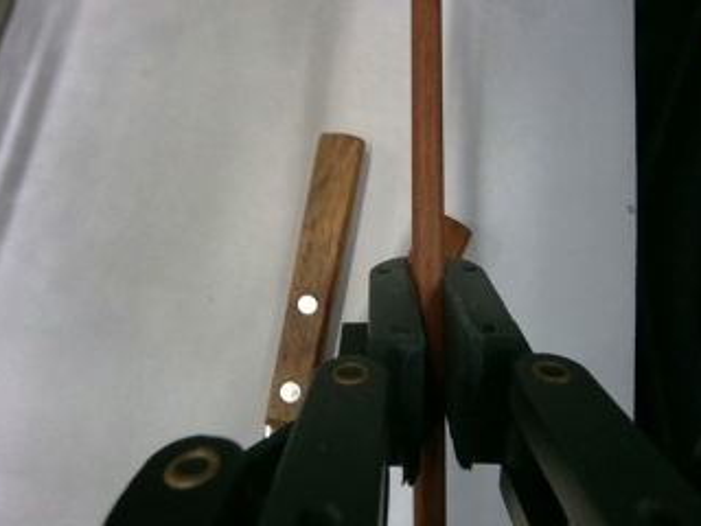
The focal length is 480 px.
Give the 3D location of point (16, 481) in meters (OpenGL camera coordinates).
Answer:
(-0.104, -0.068, -0.154)

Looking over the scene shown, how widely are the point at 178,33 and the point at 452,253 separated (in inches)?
5.36

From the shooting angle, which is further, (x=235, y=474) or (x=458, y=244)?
(x=458, y=244)

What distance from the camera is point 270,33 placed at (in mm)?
186

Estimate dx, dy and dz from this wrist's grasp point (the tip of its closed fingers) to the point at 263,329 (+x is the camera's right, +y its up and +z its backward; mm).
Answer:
(-46, -15, -48)

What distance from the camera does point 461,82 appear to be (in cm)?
17.7

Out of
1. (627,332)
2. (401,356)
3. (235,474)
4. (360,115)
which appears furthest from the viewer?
(360,115)

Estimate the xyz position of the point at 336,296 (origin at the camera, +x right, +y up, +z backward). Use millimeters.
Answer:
(-4, -11, -160)

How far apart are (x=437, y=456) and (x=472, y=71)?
0.144 m

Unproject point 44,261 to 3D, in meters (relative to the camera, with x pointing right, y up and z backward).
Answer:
(-0.105, 0.000, -0.170)

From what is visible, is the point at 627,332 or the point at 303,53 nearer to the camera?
the point at 627,332

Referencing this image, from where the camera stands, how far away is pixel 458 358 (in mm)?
83

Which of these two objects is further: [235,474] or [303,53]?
[303,53]

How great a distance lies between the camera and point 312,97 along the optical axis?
17.9 centimetres

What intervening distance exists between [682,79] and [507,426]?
0.769ft

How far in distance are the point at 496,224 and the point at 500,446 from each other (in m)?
0.101

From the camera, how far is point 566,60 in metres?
0.176

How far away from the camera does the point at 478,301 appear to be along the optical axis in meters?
0.086

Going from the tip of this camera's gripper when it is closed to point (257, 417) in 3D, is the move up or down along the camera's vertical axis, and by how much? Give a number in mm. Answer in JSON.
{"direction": "down", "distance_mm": 42}

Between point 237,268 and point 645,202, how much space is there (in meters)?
0.180

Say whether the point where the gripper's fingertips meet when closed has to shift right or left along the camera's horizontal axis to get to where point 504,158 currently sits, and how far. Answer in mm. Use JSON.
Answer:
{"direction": "right", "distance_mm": 39}

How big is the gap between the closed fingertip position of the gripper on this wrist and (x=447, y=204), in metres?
0.063

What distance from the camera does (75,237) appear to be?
17.2cm

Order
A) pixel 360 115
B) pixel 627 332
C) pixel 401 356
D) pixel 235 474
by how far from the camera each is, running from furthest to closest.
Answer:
pixel 360 115 > pixel 627 332 > pixel 401 356 > pixel 235 474

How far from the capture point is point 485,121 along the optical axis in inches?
6.79

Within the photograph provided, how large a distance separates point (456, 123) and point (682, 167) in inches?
4.66

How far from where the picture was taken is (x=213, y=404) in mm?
156
